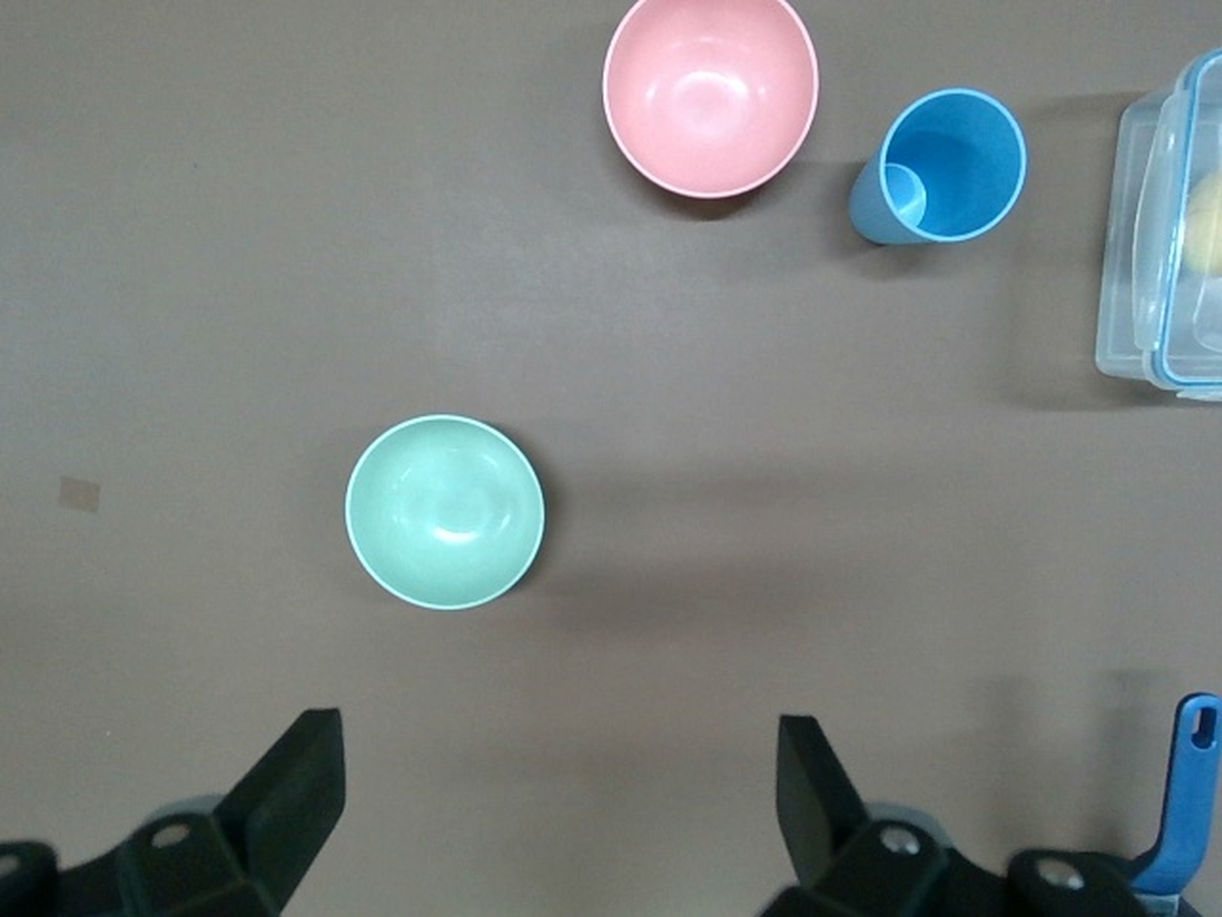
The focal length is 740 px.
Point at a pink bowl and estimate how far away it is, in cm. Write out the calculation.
Pixel: (711, 85)
Edges: (604, 99), (816, 99)
Span in pixels = 816 − 604 = 212 px
Physical span ≈ 13.5 cm
Distance = focal length × physical span ÷ span in pixels = 740 × 13.5 ÷ 212 = 47.1 cm
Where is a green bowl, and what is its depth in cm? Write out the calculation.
Pixel: (443, 507)
Edges: (346, 511), (543, 511)
Span in pixels = 543 − 346 = 197 px
Physical span ≈ 13.5 cm
Distance = focal length × physical span ÷ span in pixels = 740 × 13.5 ÷ 197 = 50.7 cm
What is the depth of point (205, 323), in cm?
53.9
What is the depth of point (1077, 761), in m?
0.582
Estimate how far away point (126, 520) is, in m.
0.561
